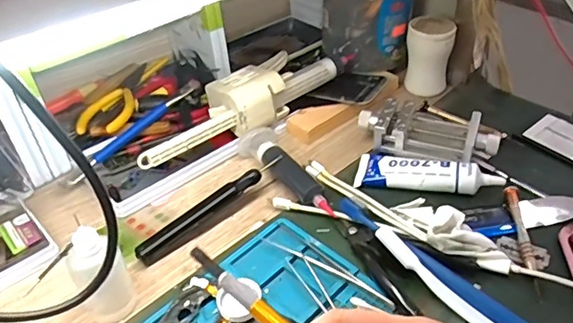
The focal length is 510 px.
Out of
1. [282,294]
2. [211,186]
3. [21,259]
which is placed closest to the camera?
[282,294]

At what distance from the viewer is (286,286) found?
16.06 inches

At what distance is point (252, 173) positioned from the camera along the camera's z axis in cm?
47.7

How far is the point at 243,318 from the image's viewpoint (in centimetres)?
37.9

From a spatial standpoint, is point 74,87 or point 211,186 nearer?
point 211,186

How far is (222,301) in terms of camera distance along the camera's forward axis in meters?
0.38

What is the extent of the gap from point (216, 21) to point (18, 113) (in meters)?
0.22

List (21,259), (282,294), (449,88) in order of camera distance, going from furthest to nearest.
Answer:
(449,88), (21,259), (282,294)

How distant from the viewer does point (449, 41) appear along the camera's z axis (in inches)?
22.29

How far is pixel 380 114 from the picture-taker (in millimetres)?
512

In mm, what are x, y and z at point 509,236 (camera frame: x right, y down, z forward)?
(192, 65, 427)

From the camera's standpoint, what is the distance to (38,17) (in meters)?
0.30

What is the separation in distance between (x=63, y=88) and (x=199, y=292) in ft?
1.08

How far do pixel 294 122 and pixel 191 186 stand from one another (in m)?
0.13

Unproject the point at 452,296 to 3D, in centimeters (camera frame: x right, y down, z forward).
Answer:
(12.5, 10.2, 38.0)

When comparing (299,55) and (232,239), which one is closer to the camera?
(232,239)

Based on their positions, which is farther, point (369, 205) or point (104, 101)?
point (104, 101)

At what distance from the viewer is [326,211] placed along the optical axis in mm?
454

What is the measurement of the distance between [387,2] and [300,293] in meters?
0.34

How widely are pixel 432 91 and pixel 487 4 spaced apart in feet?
0.47

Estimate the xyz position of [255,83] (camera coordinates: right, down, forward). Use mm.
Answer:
(-31, -79, 519)

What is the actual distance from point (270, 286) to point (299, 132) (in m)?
0.20

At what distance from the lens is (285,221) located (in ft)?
1.48
